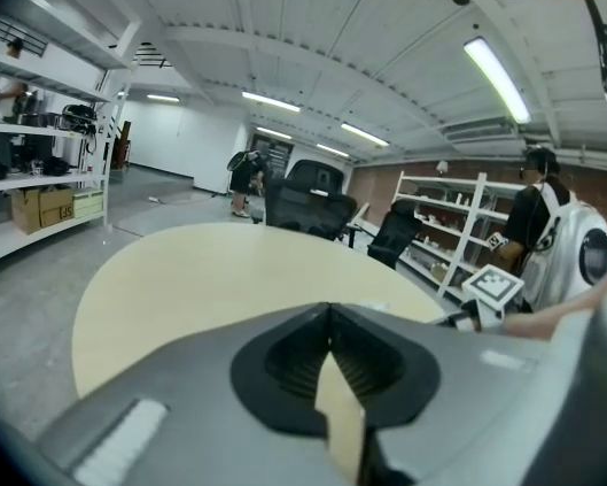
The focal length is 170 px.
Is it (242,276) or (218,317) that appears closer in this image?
(218,317)

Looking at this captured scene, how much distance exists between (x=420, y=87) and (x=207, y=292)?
9.884 ft

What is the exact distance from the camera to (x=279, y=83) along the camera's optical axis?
2462mm

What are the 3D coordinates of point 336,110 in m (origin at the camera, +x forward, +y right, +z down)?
(3.029, 0.654, -2.822)

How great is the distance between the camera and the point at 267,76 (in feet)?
7.512

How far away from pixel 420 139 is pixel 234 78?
4150mm

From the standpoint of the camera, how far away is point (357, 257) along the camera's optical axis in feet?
2.544

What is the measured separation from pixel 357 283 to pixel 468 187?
10.045ft

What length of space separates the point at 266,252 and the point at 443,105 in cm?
309.1

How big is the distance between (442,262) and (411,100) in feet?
9.040

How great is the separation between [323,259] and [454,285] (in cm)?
285.5

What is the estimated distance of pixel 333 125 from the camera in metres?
3.652

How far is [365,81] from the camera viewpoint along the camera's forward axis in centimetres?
169.9

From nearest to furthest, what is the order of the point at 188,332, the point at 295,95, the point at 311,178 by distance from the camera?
1. the point at 188,332
2. the point at 311,178
3. the point at 295,95

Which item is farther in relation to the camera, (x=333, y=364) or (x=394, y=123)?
(x=394, y=123)

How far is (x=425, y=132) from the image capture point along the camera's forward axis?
2.436 metres

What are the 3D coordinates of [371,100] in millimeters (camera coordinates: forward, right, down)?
(2224, 1108, -2425)

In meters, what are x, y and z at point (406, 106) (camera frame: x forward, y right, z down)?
(1.865, 1.540, -2.072)

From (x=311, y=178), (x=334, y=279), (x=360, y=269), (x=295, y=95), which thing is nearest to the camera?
(x=334, y=279)

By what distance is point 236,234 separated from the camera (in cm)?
67.4

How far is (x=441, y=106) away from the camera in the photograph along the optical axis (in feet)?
5.271

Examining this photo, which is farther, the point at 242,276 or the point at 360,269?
the point at 360,269

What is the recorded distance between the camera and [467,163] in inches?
86.98
